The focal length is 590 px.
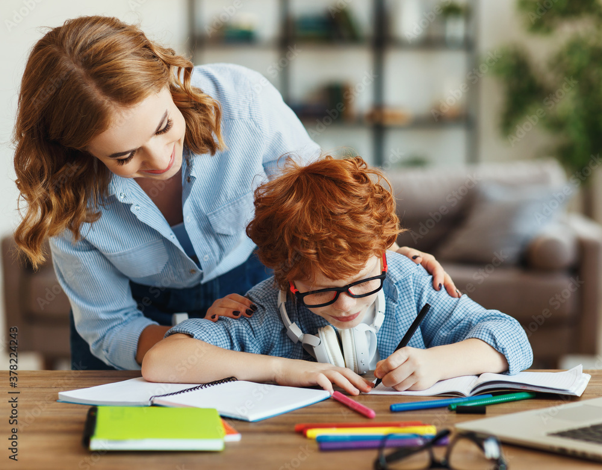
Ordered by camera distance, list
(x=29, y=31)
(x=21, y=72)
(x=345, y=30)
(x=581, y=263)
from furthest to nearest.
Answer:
(x=345, y=30) > (x=29, y=31) > (x=581, y=263) > (x=21, y=72)

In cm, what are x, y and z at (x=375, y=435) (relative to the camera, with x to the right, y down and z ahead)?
(9, 23, 69)

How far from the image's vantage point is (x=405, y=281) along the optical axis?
1.12 m

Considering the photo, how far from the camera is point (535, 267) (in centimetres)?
290

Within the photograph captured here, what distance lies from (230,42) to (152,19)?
0.59 meters

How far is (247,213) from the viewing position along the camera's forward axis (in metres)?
1.29

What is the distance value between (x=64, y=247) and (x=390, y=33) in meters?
3.97

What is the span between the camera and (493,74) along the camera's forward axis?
14.5 ft

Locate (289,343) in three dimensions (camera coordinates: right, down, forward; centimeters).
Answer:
(-2, 20, 111)

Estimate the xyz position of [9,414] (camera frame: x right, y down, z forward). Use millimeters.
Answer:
(-402, 247, 812)

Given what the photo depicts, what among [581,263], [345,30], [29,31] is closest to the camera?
[581,263]

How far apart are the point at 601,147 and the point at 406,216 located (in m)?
1.83

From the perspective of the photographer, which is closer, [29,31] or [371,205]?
[371,205]

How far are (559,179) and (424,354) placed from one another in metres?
2.87

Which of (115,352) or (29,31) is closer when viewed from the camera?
(115,352)

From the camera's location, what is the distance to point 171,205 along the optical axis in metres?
1.29

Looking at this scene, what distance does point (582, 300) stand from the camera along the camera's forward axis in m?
2.82

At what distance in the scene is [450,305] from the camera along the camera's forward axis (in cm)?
109

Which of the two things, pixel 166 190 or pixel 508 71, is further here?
pixel 508 71

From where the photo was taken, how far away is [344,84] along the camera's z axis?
4.63m

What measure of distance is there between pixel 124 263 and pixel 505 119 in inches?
152

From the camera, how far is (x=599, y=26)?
405 centimetres

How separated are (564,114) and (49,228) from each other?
12.6 feet
